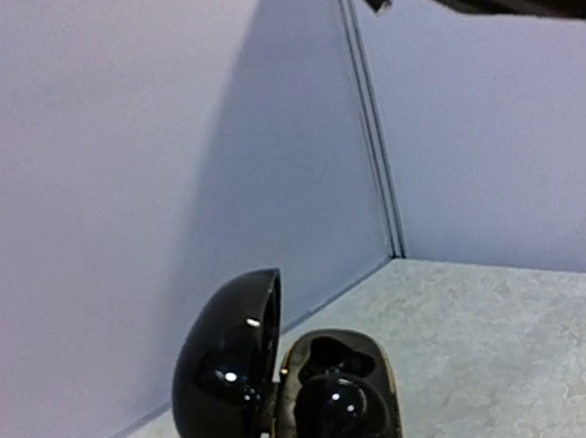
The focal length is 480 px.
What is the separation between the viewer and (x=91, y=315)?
25.67 inches

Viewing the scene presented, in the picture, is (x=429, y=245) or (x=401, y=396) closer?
(x=401, y=396)

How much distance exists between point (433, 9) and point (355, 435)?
0.96 metres

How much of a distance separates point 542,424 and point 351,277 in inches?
24.00

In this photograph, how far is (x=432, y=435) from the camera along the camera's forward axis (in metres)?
0.50

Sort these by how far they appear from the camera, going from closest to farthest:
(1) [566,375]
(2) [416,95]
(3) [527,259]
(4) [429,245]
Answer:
(1) [566,375], (3) [527,259], (2) [416,95], (4) [429,245]

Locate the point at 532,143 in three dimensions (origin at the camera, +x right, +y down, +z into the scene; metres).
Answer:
(0.446, -0.147, 0.819)

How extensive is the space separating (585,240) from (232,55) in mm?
735

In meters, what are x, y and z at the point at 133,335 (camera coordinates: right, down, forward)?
(-0.245, 0.175, 0.697)

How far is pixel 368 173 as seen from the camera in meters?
1.07

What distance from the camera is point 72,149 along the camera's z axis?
24.99 inches

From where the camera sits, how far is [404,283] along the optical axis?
3.040ft

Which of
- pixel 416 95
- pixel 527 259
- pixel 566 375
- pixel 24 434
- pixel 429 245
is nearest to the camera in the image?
pixel 566 375

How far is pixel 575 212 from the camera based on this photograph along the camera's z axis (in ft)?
2.61

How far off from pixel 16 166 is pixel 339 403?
64.2 centimetres

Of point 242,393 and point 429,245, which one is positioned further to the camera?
point 429,245

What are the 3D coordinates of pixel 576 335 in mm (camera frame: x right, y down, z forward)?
(403, 163, 589)

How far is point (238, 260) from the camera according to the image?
83.2 cm

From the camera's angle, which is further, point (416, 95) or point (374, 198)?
point (374, 198)

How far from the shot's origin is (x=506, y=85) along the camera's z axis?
82.1cm

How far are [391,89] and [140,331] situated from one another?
710 mm

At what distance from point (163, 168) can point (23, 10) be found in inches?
12.89

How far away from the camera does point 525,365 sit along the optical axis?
0.57 metres
